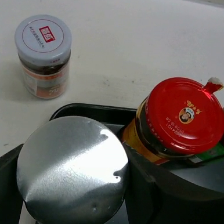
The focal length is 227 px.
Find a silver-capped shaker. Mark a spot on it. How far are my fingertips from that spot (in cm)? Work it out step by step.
Where the fingertips would meet: at (74, 149), depth ≈ 14.9 cm
Silver-capped shaker: at (71, 174), depth ≈ 11.0 cm
Forward = object depth - fingertip depth = 11.0 - 14.9 = -3.9 cm
Right of the fingertips ≈ 0.0 cm
Down from the fingertips ≈ 0.8 cm
Distance = sqrt(forward^2 + right^2 + down^2) = sqrt((-3.9)^2 + 0.0^2 + 0.8^2) = 4.0 cm
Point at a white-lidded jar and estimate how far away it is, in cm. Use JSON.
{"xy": [42, 54], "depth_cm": 23.5}
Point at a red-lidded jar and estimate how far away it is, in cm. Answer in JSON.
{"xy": [182, 118], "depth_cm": 17.9}
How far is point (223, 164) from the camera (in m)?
0.315
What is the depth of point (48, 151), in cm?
11.5
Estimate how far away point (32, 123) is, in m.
0.307
